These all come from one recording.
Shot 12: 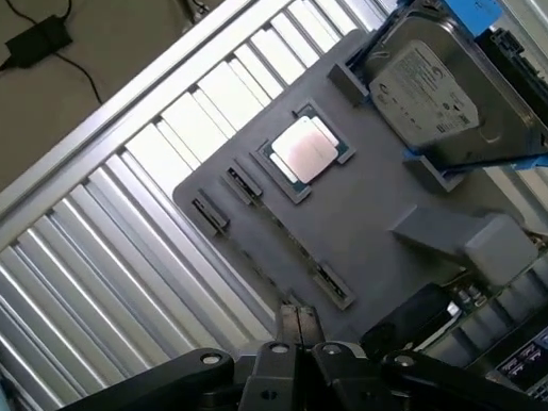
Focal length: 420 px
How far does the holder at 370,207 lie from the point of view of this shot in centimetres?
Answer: approximately 34.8 cm
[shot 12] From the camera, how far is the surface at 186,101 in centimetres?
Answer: approximately 34.6 cm
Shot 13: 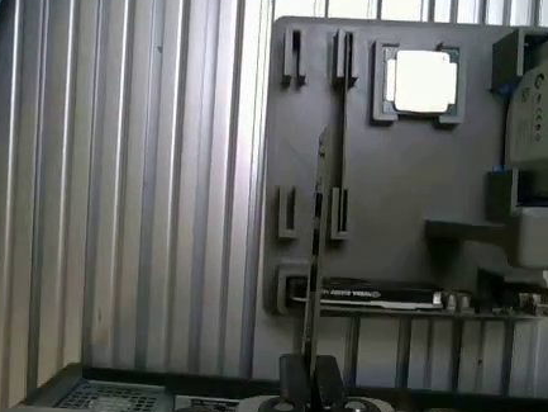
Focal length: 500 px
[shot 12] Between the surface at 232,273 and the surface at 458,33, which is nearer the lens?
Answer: the surface at 458,33
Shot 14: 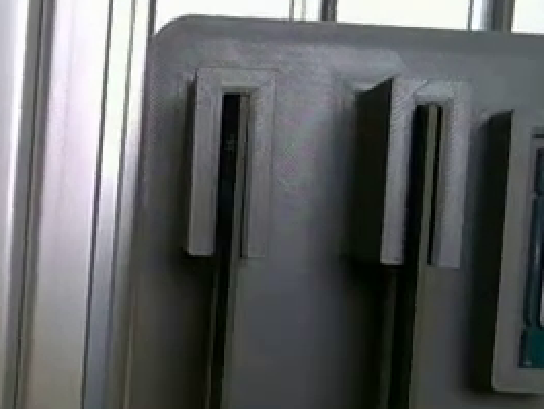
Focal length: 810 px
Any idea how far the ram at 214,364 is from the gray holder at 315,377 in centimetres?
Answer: approximately 2.3 cm
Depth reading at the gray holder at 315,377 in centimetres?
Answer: approximately 17.7 cm
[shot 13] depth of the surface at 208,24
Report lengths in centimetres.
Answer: approximately 37.5 cm
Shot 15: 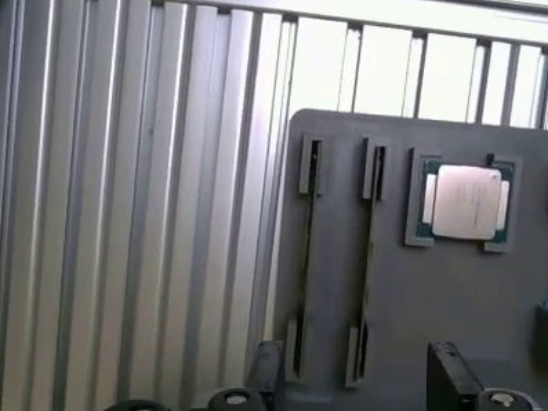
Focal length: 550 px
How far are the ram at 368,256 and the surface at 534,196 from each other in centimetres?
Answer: approximately 10.9 cm
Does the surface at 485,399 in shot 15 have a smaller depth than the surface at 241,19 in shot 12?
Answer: yes
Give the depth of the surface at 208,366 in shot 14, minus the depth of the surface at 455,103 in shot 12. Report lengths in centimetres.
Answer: -6.6 cm
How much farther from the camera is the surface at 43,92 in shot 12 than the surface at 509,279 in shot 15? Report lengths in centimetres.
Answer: 86.7 cm
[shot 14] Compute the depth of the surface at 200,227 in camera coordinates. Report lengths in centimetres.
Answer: approximately 15.6 cm
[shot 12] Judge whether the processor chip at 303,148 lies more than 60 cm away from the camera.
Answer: no
